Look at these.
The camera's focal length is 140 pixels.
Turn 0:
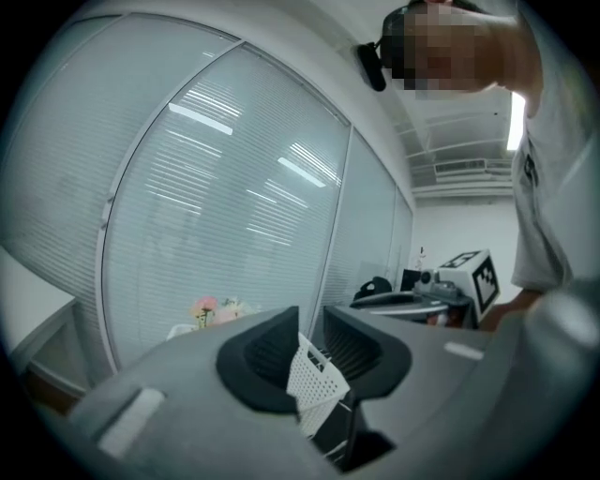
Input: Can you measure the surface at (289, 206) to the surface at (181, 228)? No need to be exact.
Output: My estimate is 52 cm.
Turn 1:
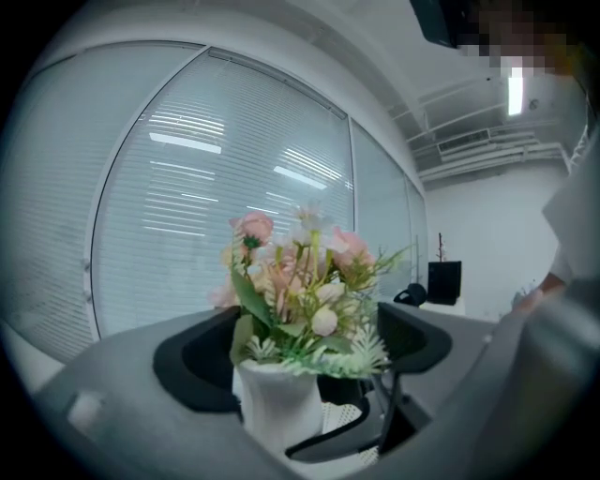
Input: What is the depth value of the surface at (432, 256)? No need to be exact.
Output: 192 cm from the camera.
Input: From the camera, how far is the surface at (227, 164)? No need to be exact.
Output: The surface at (227, 164) sits about 46 cm away.
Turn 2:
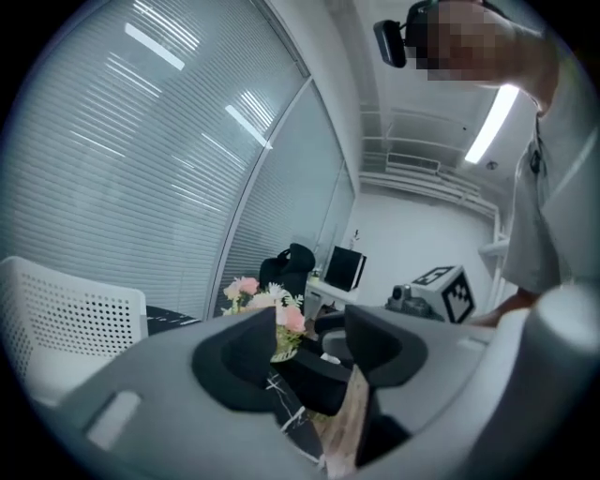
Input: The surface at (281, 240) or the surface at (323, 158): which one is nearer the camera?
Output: The surface at (281, 240) sits closer.
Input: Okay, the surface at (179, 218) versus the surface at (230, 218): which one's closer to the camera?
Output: The surface at (179, 218), by the look of it.
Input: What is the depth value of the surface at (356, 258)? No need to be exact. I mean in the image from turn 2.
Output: I'd say 165 cm.
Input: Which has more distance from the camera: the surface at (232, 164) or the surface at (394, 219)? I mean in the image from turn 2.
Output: Farther: the surface at (394, 219)
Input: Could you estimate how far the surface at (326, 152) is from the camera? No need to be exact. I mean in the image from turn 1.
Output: Estimated at 74 cm.
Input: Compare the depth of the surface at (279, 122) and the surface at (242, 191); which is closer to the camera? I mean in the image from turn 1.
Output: The surface at (242, 191), by the look of it.
